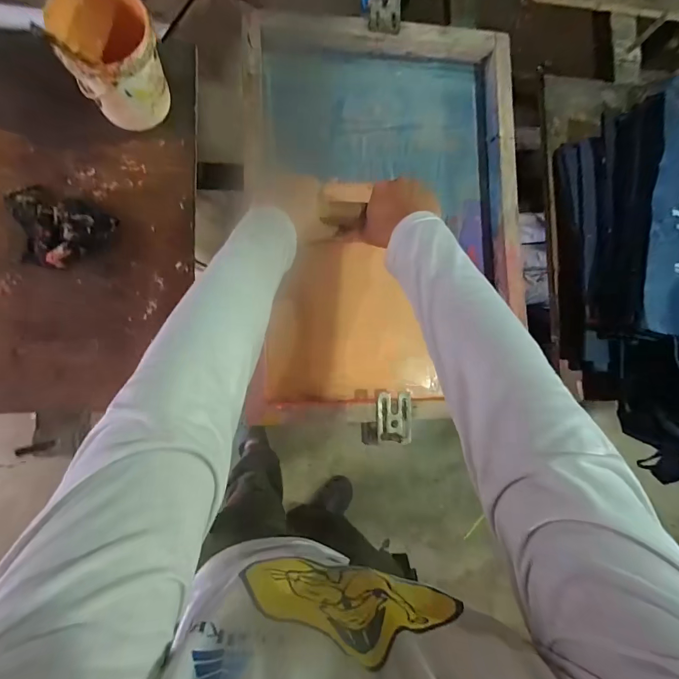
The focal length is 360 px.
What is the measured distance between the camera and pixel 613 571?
8.50 inches

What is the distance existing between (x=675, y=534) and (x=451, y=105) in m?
2.331

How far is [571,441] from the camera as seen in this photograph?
0.853 ft

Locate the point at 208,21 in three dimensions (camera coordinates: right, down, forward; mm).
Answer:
(-454, -1083, 1270)

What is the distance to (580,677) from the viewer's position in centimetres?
20.1

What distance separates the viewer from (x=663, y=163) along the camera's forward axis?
0.603 metres

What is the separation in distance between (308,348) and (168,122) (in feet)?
1.427

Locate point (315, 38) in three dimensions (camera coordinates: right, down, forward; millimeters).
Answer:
(-43, -499, 628)

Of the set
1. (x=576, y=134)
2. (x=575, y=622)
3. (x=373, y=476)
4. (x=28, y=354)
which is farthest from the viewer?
(x=373, y=476)

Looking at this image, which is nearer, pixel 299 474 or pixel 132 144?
pixel 132 144

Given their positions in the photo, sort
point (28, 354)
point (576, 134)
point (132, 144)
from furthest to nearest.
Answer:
point (576, 134) → point (132, 144) → point (28, 354)

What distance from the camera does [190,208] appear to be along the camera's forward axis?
58.9 cm

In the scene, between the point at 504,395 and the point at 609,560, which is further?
the point at 504,395

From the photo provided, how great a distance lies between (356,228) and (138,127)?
1.255 ft

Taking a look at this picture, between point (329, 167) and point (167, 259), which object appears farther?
point (329, 167)

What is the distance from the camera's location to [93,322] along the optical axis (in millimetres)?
534

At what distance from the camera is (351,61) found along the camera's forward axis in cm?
65.0

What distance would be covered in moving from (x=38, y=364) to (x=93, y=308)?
0.112 metres

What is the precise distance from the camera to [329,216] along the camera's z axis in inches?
19.89

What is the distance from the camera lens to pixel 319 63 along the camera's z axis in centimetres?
63.2

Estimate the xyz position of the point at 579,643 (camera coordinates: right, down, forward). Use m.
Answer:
(0.138, 0.177, 0.211)

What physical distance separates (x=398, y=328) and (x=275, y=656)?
457 millimetres

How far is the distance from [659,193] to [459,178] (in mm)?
299
